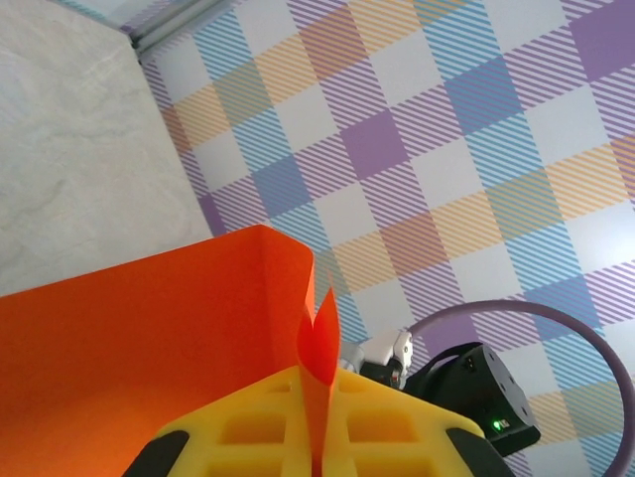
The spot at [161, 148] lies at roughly 61 centimeters from the camera.
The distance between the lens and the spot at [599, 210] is 57 centimeters.
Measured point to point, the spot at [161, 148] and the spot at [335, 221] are 31 centimeters apart.
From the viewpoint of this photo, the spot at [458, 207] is 62 centimeters away.
